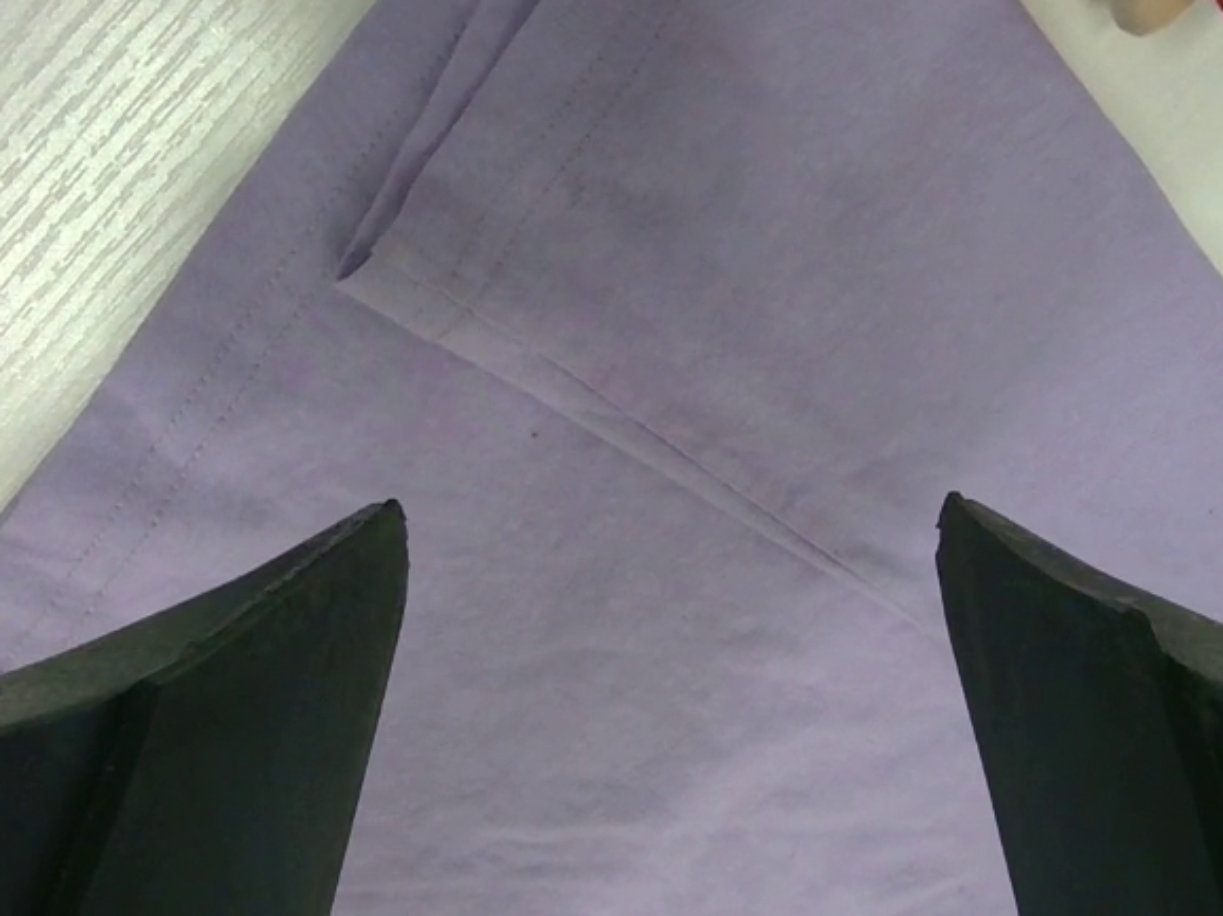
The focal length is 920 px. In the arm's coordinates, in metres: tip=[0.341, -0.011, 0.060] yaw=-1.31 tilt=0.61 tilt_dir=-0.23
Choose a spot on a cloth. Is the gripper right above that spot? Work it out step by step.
Cloth: at (673, 730)
Spot straight below the gripper: (601, 423)
Gap right in the image ≈ 0.016 m
Gap up in the image ≈ -0.087 m
Image right, in the arm's axes = (cos(yaw), sin(yaw)) = (cos(-1.31), sin(-1.31)) = (0.258, -0.966)
Image up, in the arm's axes = (-sin(yaw), cos(yaw)) = (0.966, 0.258)
Move = gap right · image right + gap up · image up = 0.016 · (0.258, -0.966) + (-0.087) · (0.966, 0.258) = (-0.080, -0.038) m
Target = tip + move = (0.341, -0.011) + (-0.080, -0.038) = (0.261, -0.049) m
Length of the move = √((-0.080)² + (-0.038)²) = 0.089 m
Lined up (within 0.02 m)? 0.089 ≥ 0.02, so no
